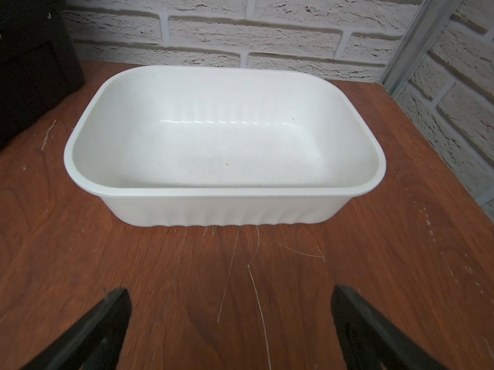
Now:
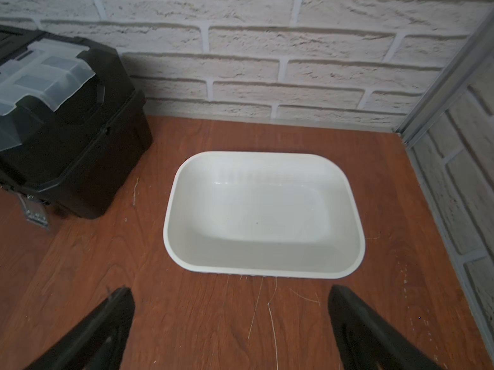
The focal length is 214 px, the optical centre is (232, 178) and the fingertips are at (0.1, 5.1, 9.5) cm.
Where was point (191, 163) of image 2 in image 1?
[125, 78]
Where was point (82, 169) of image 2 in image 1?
out of view
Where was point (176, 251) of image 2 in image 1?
[86, 175]
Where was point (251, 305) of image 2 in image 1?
[222, 270]
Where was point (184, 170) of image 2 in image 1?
[112, 85]
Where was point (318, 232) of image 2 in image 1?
[311, 172]
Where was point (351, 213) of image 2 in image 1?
[359, 128]
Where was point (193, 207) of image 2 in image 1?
[133, 145]
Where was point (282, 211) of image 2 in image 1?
[261, 150]
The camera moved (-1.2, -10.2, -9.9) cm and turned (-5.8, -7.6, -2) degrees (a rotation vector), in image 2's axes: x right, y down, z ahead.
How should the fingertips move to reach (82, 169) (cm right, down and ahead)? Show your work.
In image 1: out of view, so can't triangulate
Depth ~ 27.1 cm
Right of the camera = (x - centre x) * depth / focal length = (82 - 232) * 27.1 / 214 = -19.0 cm
Down from the camera = (y - centre y) * depth / focal length = (169 - 178) * 27.1 / 214 = -1.1 cm
From the fingertips = (right, down, depth) - fingertips = (-19.0, -1.1, 27.1) - (0.1, 5.1, 9.5) = (-19.1, -6.2, 17.6) cm
If I closed now, would that point be between the fingertips? no
